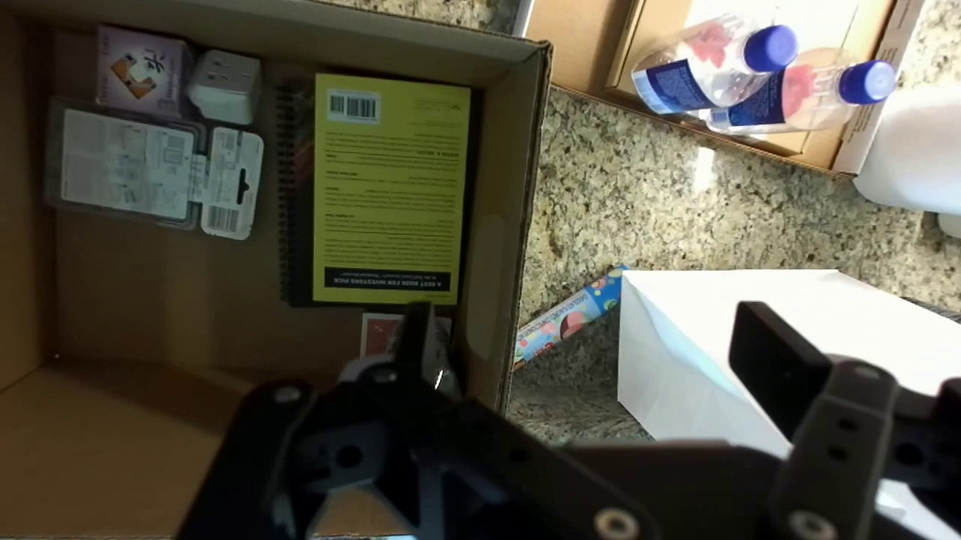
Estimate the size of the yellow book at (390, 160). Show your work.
Actual size ≈ 20.8 cm
Edge pixels: (386, 303), (393, 80)
Size in pixels = √((393 - 386)² + (303 - 80)²) = 223 px
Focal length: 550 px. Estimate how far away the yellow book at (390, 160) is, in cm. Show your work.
Distance = focal length × actual size / size in pixels = 550 × 20.8 / 223 = 51.3 cm
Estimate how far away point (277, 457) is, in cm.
9.0
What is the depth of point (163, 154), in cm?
49.2
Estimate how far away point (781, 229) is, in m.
0.647
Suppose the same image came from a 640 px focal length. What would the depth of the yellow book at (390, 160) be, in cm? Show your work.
Distance = focal length × actual size / size in pixels = 640 × 20.8 / 223 = 59.7 cm
